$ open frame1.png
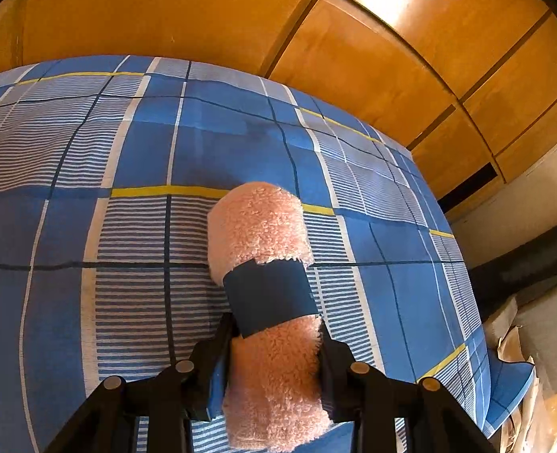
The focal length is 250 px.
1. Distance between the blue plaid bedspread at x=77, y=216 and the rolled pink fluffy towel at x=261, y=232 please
~107 millimetres
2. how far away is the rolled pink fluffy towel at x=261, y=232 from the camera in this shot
~109 millimetres
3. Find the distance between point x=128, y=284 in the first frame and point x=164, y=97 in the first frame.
~173 millimetres
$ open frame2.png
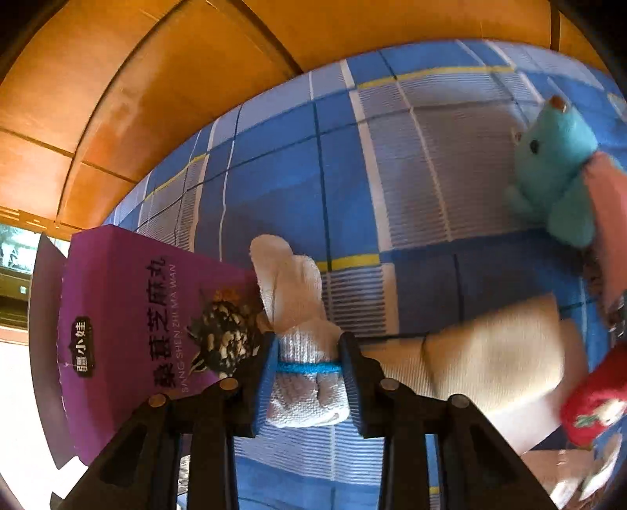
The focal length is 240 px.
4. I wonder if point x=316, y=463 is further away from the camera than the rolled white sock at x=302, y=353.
yes
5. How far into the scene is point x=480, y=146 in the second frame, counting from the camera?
~111 millimetres
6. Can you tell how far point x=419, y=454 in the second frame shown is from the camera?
~44 millimetres
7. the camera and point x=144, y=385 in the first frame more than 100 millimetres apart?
no
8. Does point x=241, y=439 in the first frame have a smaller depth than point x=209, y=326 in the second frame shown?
yes
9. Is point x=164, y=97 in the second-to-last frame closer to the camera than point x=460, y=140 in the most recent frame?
no
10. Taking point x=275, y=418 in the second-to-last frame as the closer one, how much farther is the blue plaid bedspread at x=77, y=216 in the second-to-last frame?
~34 millimetres
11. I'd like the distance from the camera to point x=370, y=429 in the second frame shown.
~61 millimetres
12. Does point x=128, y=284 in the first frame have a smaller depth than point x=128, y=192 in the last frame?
yes
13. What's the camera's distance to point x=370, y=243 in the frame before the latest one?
~210 millimetres
